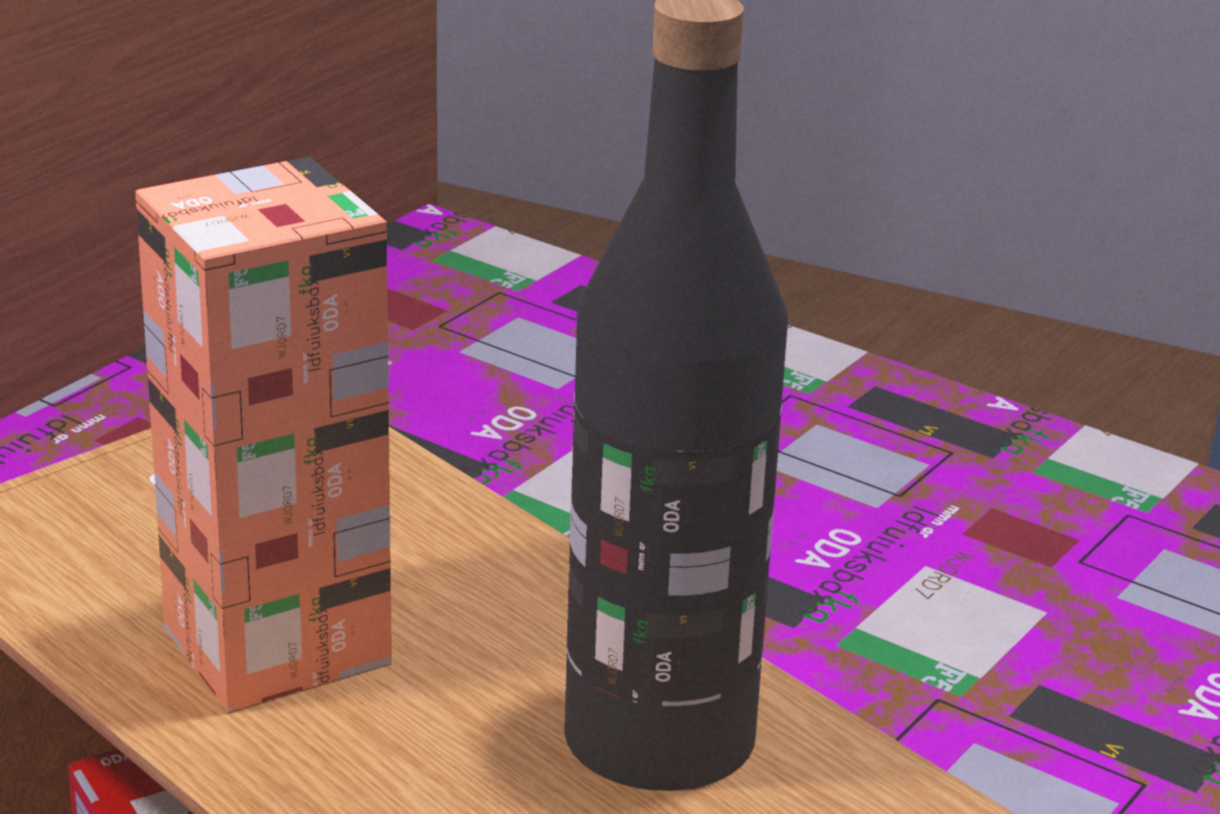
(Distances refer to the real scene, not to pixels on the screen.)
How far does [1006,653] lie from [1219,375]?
7.605 feet

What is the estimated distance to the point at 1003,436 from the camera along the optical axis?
177.1 cm

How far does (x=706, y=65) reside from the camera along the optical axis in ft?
2.667

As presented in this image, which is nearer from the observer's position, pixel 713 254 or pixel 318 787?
pixel 713 254

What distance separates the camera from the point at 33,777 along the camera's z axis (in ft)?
3.888

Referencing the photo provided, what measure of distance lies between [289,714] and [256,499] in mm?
96

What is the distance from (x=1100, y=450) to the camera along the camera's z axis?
175.8 centimetres

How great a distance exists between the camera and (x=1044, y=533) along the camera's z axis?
165.5cm

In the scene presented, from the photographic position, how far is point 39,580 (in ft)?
3.423

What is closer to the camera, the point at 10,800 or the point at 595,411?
the point at 595,411

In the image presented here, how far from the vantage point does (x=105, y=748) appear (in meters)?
1.210

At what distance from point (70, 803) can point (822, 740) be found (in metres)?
0.434

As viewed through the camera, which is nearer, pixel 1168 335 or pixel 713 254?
pixel 713 254

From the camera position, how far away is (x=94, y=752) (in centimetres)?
120.7

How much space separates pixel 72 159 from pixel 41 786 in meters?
0.651

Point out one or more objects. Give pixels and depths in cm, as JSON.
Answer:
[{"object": "box", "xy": [269, 426], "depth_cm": 91.4}]

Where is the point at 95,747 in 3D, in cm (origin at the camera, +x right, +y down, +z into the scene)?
(-25.5, 16.9, 120.6)

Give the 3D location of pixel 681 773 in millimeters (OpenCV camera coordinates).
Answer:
(27, 140, 928)
